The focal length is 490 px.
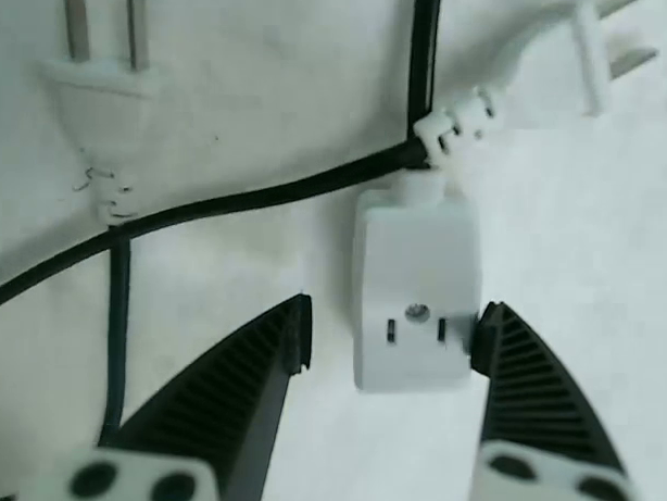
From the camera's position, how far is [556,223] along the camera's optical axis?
133 mm

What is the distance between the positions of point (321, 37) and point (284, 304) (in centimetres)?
6.6

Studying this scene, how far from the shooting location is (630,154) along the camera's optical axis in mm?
124

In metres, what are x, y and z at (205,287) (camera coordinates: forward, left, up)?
(0.146, 0.038, -0.011)

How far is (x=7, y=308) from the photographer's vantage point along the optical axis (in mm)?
152

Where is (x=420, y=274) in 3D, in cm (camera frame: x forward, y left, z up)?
(12.0, -2.2, -0.6)

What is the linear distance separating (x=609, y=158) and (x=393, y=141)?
0.055 metres

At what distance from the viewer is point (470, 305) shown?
0.403 feet

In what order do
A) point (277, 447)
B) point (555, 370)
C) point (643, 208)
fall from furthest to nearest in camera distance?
point (277, 447)
point (643, 208)
point (555, 370)

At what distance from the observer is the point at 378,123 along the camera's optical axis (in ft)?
0.406

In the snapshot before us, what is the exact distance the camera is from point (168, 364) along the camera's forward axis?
15.9cm

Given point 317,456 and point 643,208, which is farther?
point 317,456

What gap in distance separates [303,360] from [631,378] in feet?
0.347

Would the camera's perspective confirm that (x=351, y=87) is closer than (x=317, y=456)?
Yes

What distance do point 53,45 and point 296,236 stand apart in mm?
75

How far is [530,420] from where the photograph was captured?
0.087 metres

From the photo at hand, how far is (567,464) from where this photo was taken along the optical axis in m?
0.076

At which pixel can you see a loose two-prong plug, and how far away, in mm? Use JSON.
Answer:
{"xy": [99, 73], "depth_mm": 121}
